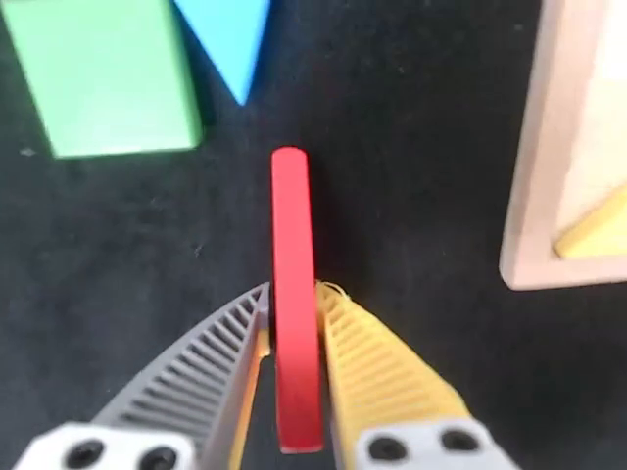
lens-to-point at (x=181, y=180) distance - 12.2 centimeters
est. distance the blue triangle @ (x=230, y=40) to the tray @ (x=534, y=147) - 7.7 centimeters
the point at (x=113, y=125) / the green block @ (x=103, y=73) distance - 1.2 centimeters
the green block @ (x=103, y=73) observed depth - 9.9 centimeters
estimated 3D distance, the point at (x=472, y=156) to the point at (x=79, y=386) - 15.8 centimeters
